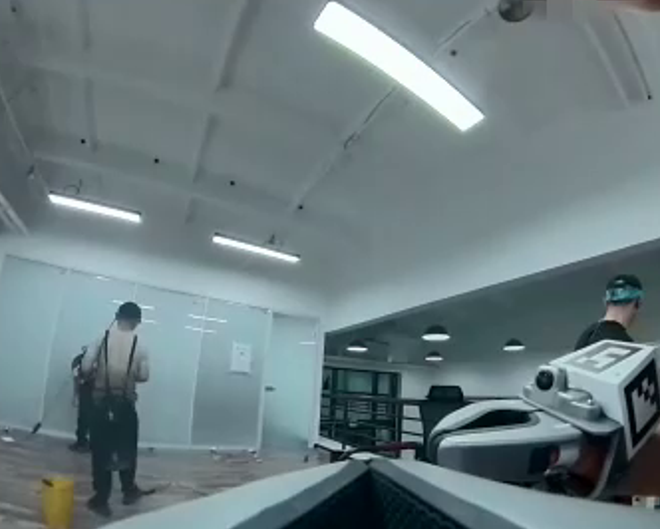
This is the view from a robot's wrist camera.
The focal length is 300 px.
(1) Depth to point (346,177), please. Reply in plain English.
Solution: Maybe 3.88 m.
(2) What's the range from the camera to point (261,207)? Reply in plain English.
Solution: Point (261,207) sits about 4.44 m away.
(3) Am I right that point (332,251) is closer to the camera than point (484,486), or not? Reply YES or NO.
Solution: NO
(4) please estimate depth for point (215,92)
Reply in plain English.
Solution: Roughly 2.97 m.
